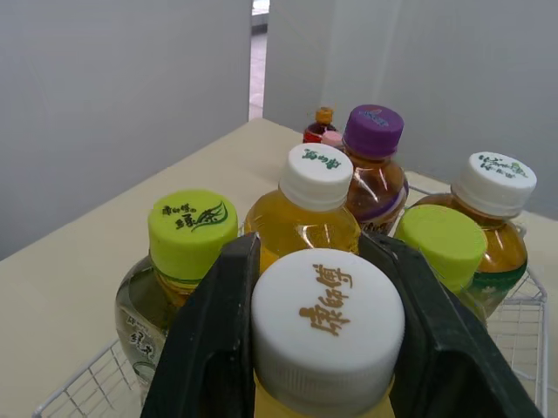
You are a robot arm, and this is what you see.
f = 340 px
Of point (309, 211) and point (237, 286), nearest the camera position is point (237, 286).
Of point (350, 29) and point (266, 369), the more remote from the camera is point (350, 29).
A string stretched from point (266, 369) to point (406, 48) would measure 98.2 centimeters.
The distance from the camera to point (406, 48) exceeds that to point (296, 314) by 80.9 centimeters.
